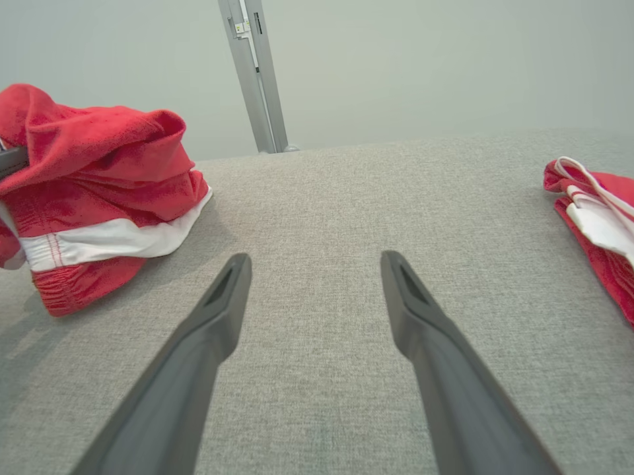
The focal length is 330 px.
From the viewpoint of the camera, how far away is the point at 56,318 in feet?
0.728

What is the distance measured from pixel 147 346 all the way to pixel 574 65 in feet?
2.676

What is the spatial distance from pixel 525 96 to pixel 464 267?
613 millimetres

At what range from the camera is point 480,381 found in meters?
0.066

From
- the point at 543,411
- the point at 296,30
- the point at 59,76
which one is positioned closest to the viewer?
the point at 543,411

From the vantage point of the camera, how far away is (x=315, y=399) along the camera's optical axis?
0.535 feet

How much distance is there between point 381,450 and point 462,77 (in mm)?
688

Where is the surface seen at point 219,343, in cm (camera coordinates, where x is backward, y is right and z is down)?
(-7.8, -2.3, 2.6)

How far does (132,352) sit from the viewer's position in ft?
0.633

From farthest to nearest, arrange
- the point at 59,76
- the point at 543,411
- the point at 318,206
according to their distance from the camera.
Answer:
the point at 59,76
the point at 318,206
the point at 543,411

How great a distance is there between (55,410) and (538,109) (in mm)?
847

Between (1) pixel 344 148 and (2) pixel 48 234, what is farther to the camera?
(1) pixel 344 148

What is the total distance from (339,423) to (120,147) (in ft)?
0.702

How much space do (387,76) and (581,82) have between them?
37.1 centimetres

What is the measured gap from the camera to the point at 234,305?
8.5 centimetres

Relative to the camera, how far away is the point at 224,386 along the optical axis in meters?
0.172

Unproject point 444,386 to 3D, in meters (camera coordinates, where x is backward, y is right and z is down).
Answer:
(-0.068, 0.026, 0.031)

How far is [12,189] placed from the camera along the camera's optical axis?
0.575 feet

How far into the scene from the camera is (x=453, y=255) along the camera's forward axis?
22.5 centimetres

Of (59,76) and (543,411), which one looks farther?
(59,76)

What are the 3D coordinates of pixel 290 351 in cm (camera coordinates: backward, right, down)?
(-18.3, -1.5, 6.4)

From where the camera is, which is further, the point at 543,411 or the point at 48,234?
the point at 48,234

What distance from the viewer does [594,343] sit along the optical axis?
0.169 m
